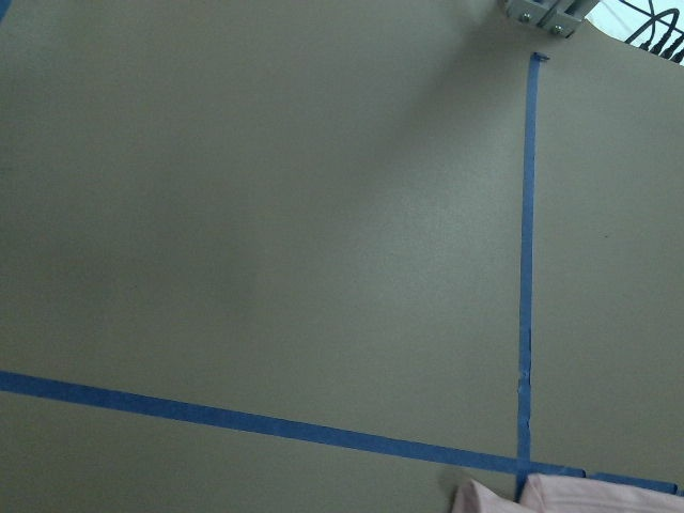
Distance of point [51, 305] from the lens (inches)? 11.1 inches
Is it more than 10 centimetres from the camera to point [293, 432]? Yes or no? Yes
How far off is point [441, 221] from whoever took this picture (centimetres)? 36.8 centimetres
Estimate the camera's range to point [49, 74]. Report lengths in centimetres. 32.2 centimetres
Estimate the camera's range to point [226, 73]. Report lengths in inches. 14.1 inches
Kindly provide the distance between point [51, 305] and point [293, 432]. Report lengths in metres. 0.157 metres
